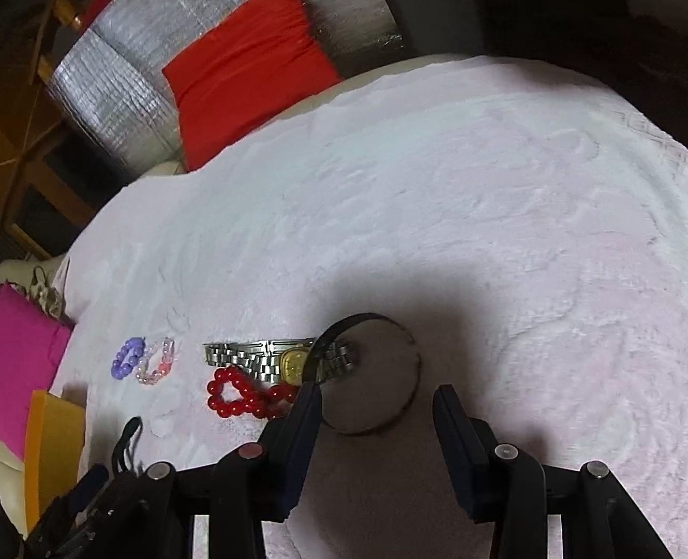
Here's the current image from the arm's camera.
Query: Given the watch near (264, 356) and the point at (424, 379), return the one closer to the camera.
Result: point at (424, 379)
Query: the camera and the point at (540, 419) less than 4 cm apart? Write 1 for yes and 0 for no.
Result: 0
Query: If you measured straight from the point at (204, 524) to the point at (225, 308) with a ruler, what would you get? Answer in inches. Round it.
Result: 6
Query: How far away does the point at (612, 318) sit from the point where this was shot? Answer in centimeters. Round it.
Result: 10
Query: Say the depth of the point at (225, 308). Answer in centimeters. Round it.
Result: 22
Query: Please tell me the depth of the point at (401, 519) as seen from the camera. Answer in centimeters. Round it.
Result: 10
